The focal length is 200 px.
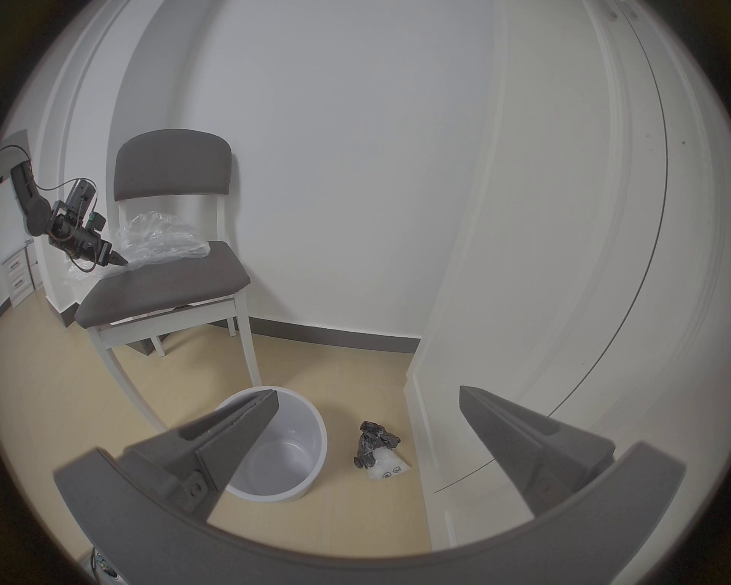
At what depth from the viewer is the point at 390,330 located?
32.94 inches

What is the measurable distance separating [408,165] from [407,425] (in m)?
0.84

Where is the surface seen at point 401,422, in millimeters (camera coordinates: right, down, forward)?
(118, 430, 579)

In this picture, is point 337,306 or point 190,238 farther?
point 337,306

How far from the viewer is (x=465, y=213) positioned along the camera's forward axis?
1.341 ft

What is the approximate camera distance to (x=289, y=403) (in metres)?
0.38

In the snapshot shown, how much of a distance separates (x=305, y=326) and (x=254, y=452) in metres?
0.51

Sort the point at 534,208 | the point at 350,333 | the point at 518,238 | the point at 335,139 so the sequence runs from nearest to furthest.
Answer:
the point at 534,208
the point at 518,238
the point at 335,139
the point at 350,333

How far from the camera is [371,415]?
0.59 meters

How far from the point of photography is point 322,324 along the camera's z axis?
0.82 metres

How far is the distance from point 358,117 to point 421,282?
0.60m

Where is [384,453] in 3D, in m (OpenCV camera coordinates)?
(0.048, 0.412, 0.420)

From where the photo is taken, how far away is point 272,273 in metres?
0.70

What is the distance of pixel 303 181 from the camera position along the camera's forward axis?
0.56m

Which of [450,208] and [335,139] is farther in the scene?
[450,208]

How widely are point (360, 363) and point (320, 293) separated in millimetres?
335

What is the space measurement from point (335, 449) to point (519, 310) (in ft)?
1.88

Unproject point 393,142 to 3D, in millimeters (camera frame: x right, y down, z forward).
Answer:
(84, -464, 511)

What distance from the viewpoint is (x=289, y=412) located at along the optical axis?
39.1 cm

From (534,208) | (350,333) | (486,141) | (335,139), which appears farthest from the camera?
(350,333)

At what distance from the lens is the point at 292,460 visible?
0.41 m

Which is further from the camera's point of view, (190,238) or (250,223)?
(250,223)

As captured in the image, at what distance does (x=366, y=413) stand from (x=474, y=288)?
1.701 ft
